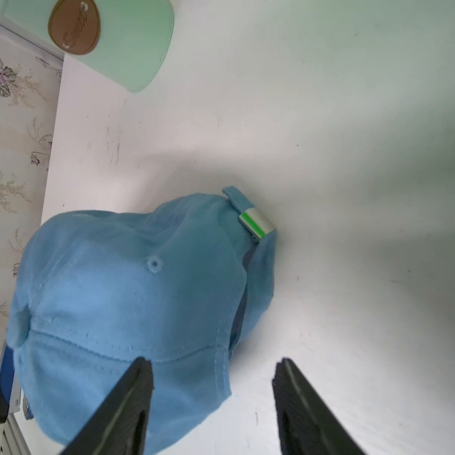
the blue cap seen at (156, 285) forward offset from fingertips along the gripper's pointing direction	3.1 cm.
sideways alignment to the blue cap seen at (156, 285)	2.5 cm left.
